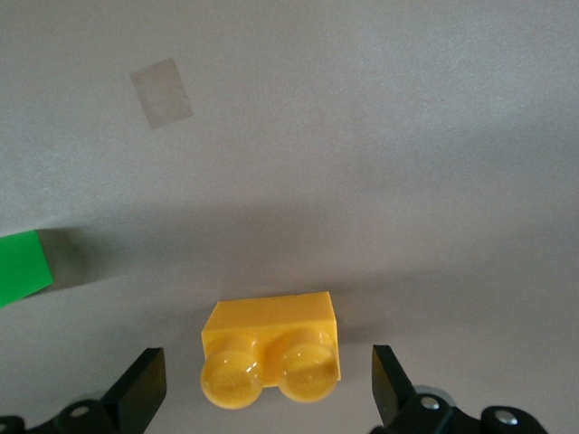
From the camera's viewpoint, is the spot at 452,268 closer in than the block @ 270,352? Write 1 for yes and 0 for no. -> 0
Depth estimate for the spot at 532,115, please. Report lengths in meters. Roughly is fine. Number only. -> 0.18
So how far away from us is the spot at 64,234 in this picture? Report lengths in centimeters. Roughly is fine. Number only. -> 19
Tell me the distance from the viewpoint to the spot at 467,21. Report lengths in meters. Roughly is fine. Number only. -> 0.17
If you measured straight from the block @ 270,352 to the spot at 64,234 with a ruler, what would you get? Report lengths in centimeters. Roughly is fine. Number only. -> 13
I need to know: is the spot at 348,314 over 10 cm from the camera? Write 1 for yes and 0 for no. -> 1
